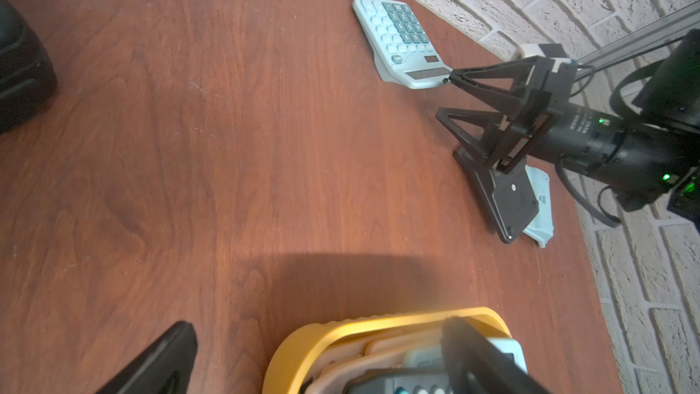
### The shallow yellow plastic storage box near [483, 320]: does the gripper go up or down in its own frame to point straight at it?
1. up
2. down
2

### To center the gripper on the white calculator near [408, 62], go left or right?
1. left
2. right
2

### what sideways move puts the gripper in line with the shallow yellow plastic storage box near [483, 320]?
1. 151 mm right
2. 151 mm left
1

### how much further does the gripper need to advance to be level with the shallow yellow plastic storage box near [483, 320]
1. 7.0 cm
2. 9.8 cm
2

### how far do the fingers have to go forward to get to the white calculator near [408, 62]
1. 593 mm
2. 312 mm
2

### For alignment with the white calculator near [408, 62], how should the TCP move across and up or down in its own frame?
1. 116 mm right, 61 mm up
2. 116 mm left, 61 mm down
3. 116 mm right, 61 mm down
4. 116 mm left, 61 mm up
1

